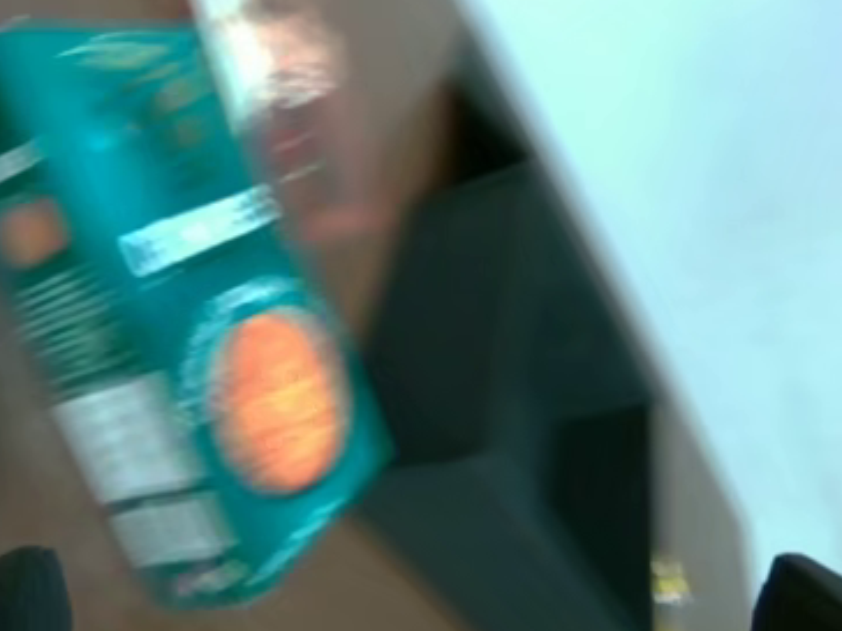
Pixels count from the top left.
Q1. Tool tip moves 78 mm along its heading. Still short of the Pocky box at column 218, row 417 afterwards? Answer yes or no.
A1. Yes.

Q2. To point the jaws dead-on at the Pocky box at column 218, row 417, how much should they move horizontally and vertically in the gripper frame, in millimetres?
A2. The gripper should go 52 mm to the left and 45 mm down.

